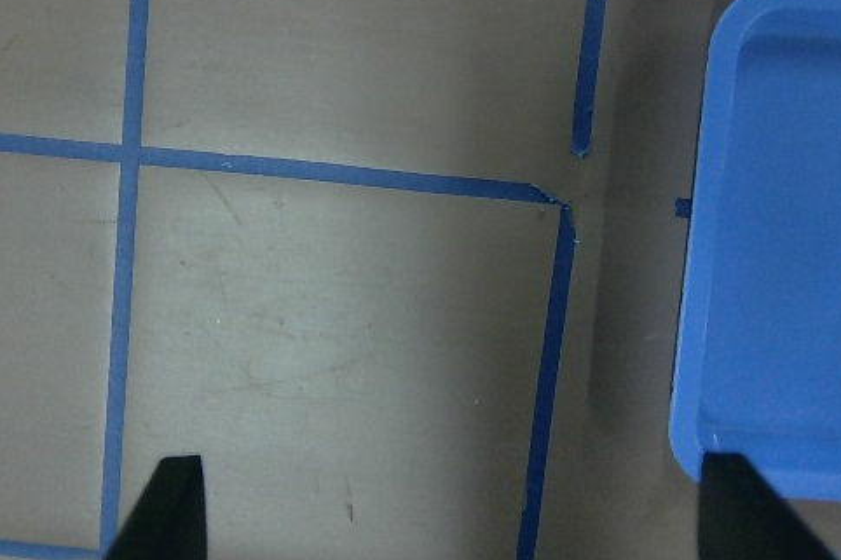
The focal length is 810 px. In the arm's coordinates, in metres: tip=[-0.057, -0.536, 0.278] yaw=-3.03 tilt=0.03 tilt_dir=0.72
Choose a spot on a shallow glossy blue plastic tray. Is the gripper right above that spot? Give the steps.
Shallow glossy blue plastic tray: pixel (805, 374)
Where the gripper would land: (429, 213)
Error right in the picture ≈ 0.207 m
Error up in the picture ≈ -0.092 m
Picture right, in the arm's axes = (cos(yaw), sin(yaw)) = (cos(-3.03), sin(-3.03)) = (-0.994, -0.111)
Picture up, in the arm's axes = (-sin(yaw), cos(yaw)) = (0.111, -0.994)
Move = error right × picture right + error up × picture up = 0.207 × (-0.994, -0.111) + (-0.092) × (0.111, -0.994) = (-0.216, 0.068) m
New position = tip + move = (-0.057, -0.536) + (-0.216, 0.068) = (-0.273, -0.468) m
Distance to move = √((-0.216)² + 0.068²) = 0.226 m
Lined up (within 0.02 m)? 0.226 ≥ 0.02, so no
